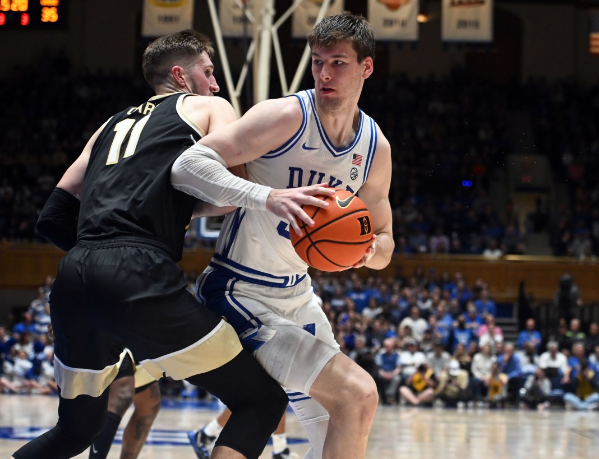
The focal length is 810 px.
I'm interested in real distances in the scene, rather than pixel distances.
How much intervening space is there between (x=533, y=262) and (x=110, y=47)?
14.5 metres

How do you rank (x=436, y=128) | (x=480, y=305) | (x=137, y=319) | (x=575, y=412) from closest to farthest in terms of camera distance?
(x=137, y=319) → (x=575, y=412) → (x=480, y=305) → (x=436, y=128)

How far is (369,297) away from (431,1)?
1197 cm

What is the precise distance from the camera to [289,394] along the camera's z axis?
11.6 ft

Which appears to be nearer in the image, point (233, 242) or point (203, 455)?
point (233, 242)

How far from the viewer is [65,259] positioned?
3.15 m

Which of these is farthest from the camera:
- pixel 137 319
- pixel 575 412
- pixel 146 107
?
pixel 575 412

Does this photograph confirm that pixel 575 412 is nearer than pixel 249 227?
No

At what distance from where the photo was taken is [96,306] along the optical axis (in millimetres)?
3039

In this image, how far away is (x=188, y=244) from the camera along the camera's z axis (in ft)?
61.0

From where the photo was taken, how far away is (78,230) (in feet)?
10.7

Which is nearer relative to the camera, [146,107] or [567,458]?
[146,107]

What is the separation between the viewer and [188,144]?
334 centimetres

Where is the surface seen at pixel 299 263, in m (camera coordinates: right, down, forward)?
(0.00, 0.15, 3.58)

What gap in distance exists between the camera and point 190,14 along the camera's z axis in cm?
1490

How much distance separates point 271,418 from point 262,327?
1.31 feet

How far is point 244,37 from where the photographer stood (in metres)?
13.2

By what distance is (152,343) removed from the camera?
10.0 ft

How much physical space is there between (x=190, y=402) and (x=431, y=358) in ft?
13.8

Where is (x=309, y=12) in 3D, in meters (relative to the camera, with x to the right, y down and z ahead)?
(0.19, -3.98, 14.87)

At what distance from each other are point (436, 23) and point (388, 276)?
10193 mm

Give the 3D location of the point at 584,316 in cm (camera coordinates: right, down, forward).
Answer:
(627, 193, 1788)

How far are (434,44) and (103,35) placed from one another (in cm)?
1027
